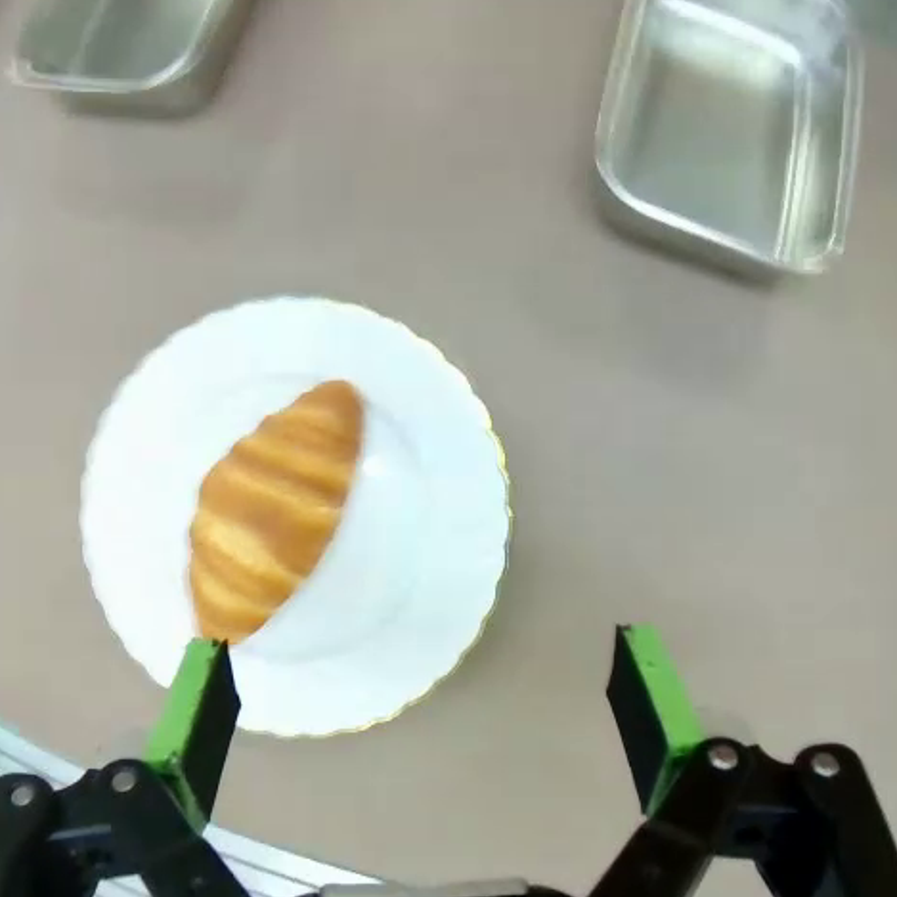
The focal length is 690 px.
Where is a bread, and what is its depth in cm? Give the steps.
Location: (278, 505)
Edges: (204, 483), (334, 532)
Apparent span = √((334 - 204)² + (532 - 483)²) = 139 px
Physical span ≈ 6.5 cm
Depth = focal length · physical span / apparent span = 690 · 6.5 / 139 = 32.3 cm
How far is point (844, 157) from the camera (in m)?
0.27
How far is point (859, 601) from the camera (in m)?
0.32
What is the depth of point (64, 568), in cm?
36.6
